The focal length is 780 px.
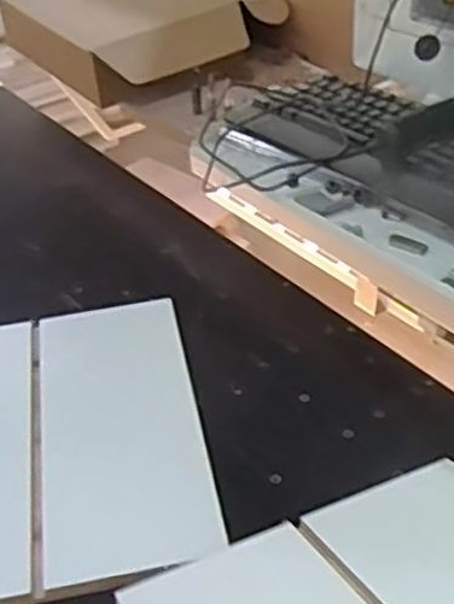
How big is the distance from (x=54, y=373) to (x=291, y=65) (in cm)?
65.5

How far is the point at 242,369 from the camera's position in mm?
900

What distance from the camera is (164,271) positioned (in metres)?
1.080

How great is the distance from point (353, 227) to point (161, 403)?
0.284 m

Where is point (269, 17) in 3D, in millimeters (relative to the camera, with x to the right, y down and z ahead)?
(65, -436, 1238)

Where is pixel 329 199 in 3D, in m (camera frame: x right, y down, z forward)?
(0.100, -0.099, 0.781)

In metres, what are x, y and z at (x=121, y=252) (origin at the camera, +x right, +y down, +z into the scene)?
(-0.153, -0.069, 1.131)

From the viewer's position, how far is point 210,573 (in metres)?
0.628

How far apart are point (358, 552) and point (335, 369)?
289mm

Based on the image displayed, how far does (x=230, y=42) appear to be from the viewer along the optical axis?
3.827 ft

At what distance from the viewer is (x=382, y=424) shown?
0.821 metres

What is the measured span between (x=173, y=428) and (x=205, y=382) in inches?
3.07

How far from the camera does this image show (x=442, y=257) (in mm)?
681

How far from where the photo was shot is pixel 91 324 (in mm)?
969

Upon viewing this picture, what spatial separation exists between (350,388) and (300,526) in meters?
0.217

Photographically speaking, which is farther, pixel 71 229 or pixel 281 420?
pixel 71 229

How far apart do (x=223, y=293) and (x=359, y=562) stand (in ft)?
1.546

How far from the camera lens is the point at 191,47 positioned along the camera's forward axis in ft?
3.809

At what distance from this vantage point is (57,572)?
723 mm
